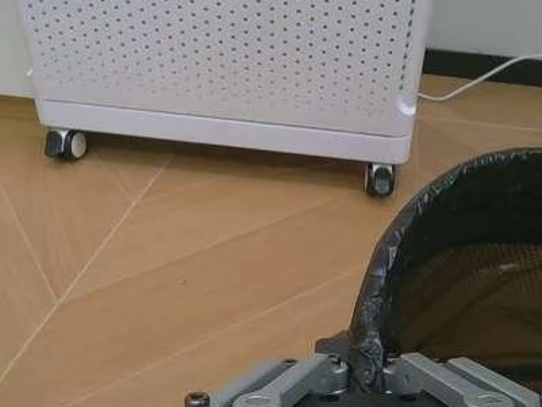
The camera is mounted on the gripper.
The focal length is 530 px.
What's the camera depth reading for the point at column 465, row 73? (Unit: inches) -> 46.2 inches.
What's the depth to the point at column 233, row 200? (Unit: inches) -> 30.8 inches.
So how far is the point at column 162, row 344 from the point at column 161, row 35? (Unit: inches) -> 16.0 inches.
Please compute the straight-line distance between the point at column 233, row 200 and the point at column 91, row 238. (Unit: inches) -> 7.7 inches.
